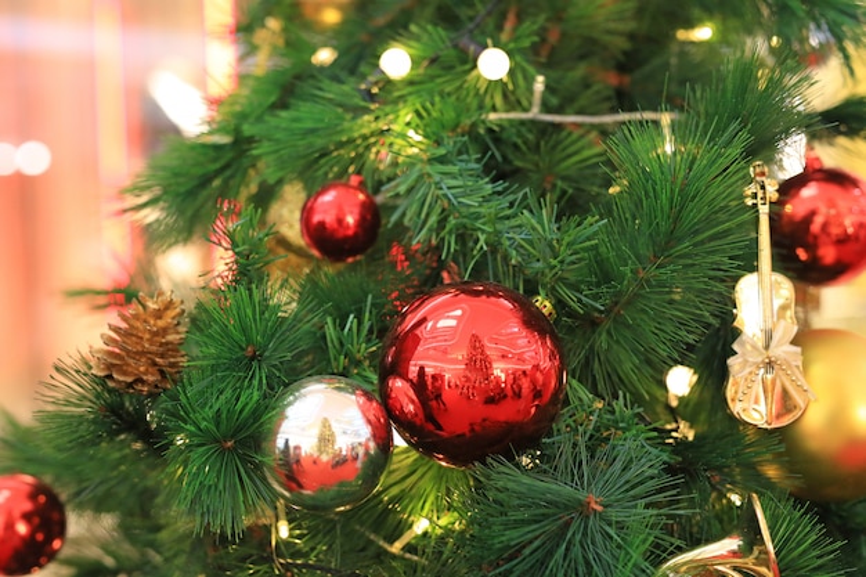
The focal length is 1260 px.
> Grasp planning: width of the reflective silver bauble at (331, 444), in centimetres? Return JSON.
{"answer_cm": 7.1}
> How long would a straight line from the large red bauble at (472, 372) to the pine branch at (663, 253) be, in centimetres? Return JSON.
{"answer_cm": 12.4}
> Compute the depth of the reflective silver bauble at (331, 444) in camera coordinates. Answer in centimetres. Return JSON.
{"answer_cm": 65.9}
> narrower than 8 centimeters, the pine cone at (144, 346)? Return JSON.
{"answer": true}
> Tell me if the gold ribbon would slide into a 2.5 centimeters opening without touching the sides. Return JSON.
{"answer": false}
